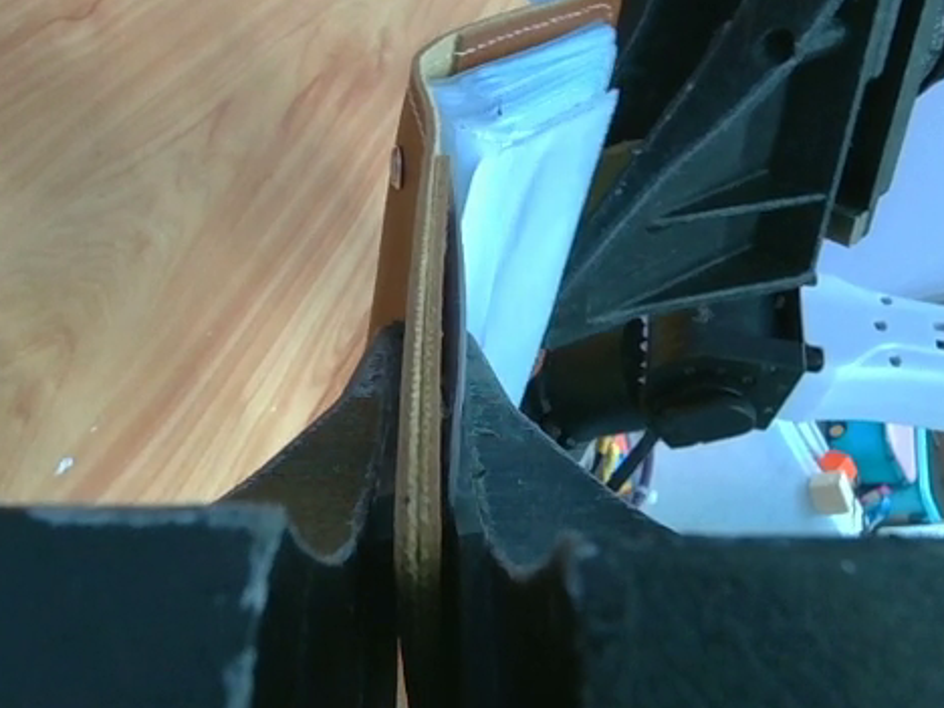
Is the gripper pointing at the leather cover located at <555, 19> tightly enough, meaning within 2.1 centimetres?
No
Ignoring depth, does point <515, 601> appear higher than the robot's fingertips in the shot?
No.
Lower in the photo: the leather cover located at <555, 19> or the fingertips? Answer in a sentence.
In the photo, the fingertips appear lower than the leather cover located at <555, 19>.
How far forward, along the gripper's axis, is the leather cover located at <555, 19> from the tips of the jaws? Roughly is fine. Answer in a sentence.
Measured along the approach axis, the fingertips are short of the leather cover located at <555, 19> by 0.04 metres.
